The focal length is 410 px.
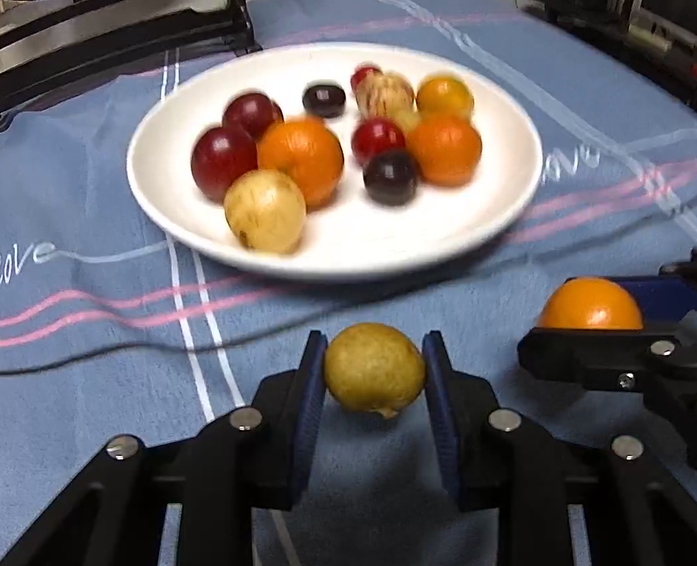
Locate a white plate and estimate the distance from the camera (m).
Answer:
(494,220), 0.173 m

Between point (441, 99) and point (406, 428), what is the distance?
8.33 inches

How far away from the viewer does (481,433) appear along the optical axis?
0.256 ft

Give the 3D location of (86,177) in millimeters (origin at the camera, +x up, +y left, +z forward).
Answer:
(69, 188, 244)

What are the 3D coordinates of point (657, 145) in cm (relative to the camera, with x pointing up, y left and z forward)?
(11.0, -26.3, 26.5)

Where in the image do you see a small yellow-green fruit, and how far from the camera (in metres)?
[375,376], 0.106 metres

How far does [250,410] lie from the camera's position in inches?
3.36

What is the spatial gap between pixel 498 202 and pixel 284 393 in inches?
6.39

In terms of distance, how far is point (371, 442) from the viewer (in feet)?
0.488

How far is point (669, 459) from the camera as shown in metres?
0.128

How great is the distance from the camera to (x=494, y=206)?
0.670ft

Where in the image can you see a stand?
(92, 13)

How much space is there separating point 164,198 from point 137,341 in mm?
80

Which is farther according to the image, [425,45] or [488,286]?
[425,45]

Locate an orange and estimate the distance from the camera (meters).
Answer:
(592, 304), 0.116 meters

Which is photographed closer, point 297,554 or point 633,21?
point 297,554

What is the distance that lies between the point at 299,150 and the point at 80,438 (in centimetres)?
16.8

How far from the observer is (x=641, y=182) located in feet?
0.771

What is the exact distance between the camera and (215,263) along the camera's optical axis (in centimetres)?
20.1

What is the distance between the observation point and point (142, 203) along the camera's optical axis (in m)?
0.179

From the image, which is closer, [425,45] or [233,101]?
[233,101]
